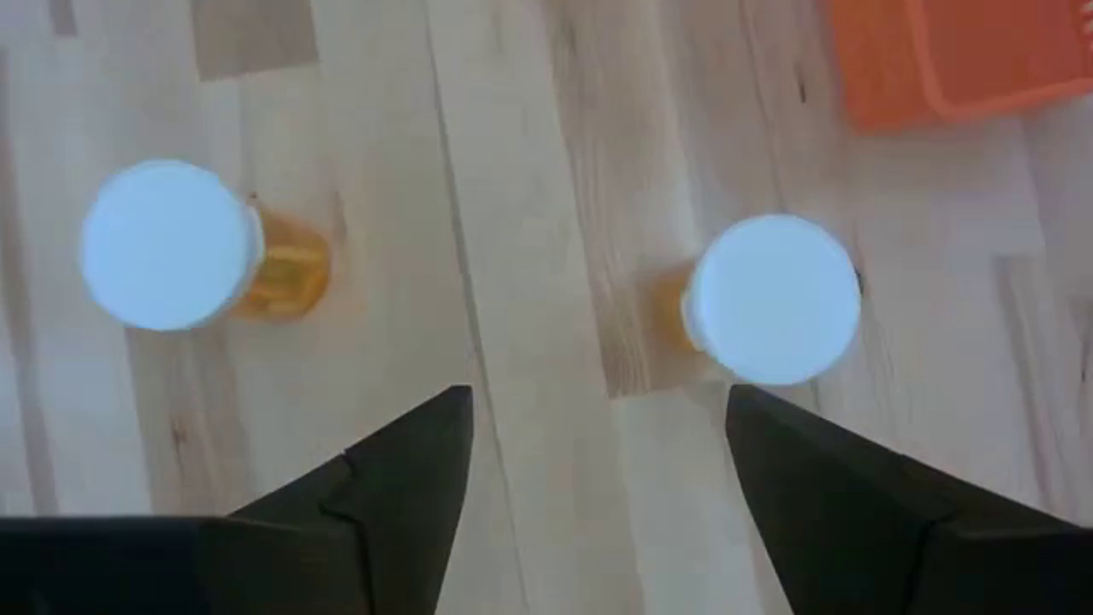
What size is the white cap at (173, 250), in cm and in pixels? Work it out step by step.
Physical span ≈ 4.5 cm
Opposite edges: (91, 209), (247, 287)
Span in the image = sqrt((247 - 91)^2 + (287 - 209)^2) = 174 px
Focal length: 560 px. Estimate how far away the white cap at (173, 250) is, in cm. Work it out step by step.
Distance from the camera = focal length * physical span / span in the image = 560 * 4.5 / 174 = 14.5 cm
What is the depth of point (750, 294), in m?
0.142
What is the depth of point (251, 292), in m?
0.191
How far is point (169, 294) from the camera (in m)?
0.142
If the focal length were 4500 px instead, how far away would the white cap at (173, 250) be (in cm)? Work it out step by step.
Distance from the camera = focal length * physical span / span in the image = 4500 * 4.5 / 174 = 116.4 cm
